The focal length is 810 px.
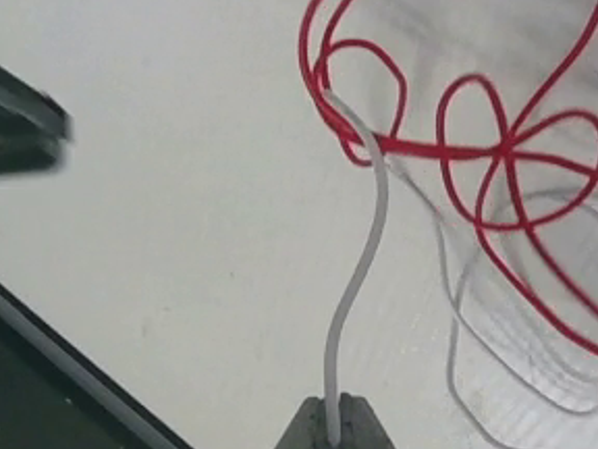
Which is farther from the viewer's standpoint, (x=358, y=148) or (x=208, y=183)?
(x=208, y=183)

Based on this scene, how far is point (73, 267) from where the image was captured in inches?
13.65

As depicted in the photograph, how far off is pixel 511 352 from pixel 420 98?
76 mm

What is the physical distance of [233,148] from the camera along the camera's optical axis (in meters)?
0.265

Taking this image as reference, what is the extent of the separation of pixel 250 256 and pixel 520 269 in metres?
0.099

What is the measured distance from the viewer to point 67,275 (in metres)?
0.351

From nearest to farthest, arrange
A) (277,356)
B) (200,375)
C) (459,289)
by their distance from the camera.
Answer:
1. (459,289)
2. (277,356)
3. (200,375)

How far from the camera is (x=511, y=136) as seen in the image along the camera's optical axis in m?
0.203

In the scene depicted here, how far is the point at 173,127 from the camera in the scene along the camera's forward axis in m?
0.278

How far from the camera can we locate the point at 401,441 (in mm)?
268

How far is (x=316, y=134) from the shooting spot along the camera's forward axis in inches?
9.53

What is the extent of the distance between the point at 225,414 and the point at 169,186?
0.316 feet

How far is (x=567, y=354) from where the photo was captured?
21.6cm

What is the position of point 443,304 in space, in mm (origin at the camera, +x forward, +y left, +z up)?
(236, -43, -24)

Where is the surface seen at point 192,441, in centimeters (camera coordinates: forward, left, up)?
(34.4, 4.6, -9.4)

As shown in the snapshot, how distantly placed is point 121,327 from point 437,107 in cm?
18.6

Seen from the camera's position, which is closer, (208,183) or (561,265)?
(561,265)

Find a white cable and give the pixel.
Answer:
[362,265]
